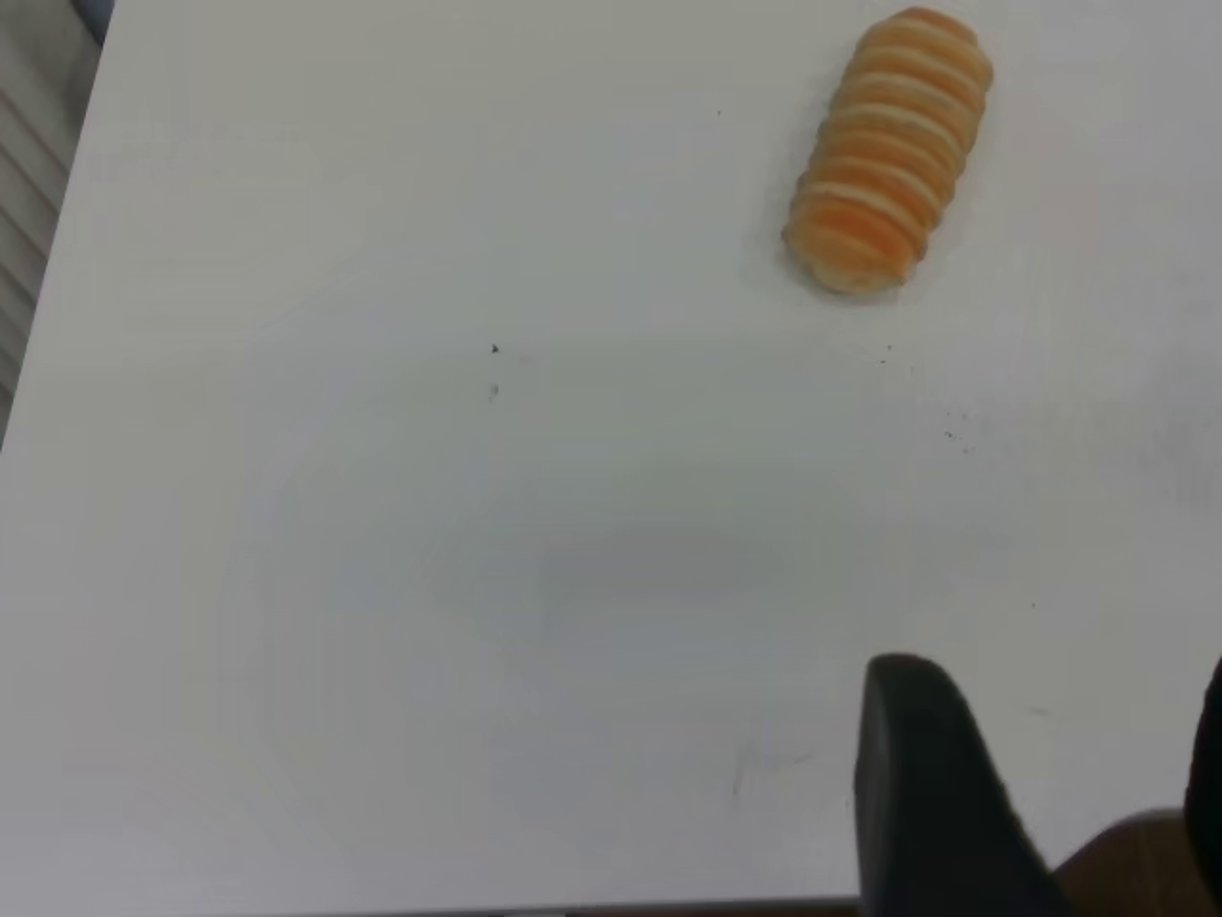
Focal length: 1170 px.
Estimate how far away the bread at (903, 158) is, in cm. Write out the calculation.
Real size ≈ 6.2 cm
Endpoints: (824, 125), (956, 181)
Size in pixels = √((956 - 824)² + (181 - 125)²) = 143 px
Distance from the camera = focal length × real size / size in pixels = 1170 × 6.2 / 143 = 50.7 cm
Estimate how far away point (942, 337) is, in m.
0.495
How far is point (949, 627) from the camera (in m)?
0.435
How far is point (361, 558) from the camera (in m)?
0.467
